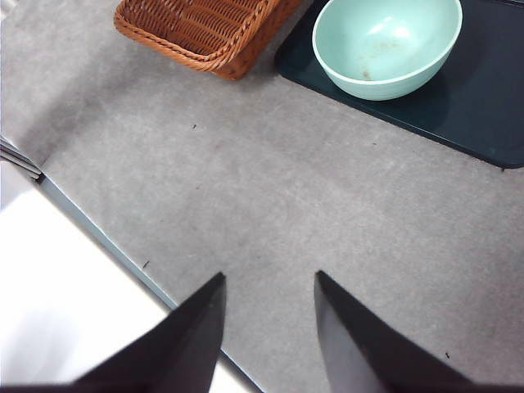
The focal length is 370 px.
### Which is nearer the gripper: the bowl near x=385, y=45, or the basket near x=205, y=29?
The bowl.

